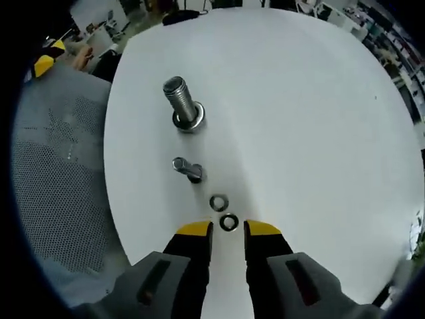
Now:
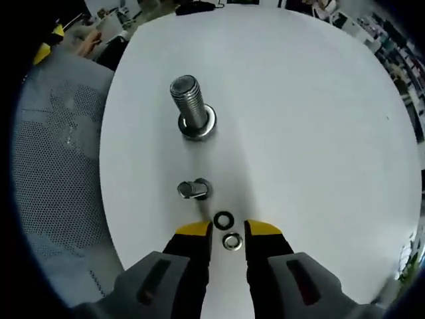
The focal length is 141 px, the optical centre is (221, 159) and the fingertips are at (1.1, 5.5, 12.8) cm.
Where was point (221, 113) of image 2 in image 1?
[210, 108]
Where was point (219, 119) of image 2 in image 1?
[208, 113]
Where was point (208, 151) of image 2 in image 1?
[200, 142]
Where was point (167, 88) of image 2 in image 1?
[160, 89]
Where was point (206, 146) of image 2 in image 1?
[198, 138]
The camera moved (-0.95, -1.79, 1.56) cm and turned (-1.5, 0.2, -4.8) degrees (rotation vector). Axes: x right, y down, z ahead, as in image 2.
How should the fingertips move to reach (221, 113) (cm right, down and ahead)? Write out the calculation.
In image 1: (210, 108)
Lens distortion: too large to triangulate
Depth by eye ≈ 14.7 cm
Right of the camera = (x - centre x) · depth / focal length = (221 - 221) · 14.7 / 141 = 0.0 cm
Down from the camera = (y - centre y) · depth / focal length = (113 - 159) · 14.7 / 141 = -4.8 cm
Offset = (right, down, depth) - fingertips = (0.0, -4.8, 14.7) - (1.1, 5.5, 12.8) = (-1.1, -10.3, 1.9) cm
Would closing now pinch that exact spot? no
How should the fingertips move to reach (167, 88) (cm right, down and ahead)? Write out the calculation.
In image 1: (160, 89)
Lens distortion: too large to triangulate
Depth by eye ≈ 15.6 cm
Right of the camera ≈ -7.1 cm
Down from the camera ≈ -9.2 cm
Offset = (right, down, depth) - fingertips = (-7.1, -9.2, 15.6) - (1.1, 5.5, 12.8) = (-8.2, -14.7, 2.8) cm
Would closing now pinch that exact spot? no
